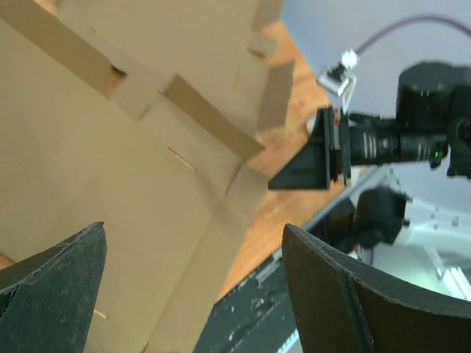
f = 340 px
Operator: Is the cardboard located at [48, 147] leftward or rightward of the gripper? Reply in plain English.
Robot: With the gripper as reference, the cardboard located at [48, 147] sits to the left.
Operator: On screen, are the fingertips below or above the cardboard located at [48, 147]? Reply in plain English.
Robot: The fingertips appear below the cardboard located at [48, 147] in the image.
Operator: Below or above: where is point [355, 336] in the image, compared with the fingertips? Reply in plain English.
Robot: Point [355, 336] appears below the fingertips in the image.
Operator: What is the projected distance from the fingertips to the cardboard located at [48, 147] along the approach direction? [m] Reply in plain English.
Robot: Ignoring sideways offset, the cardboard located at [48, 147] is ahead of the fingertips along the approach axis by 0.243 meters.
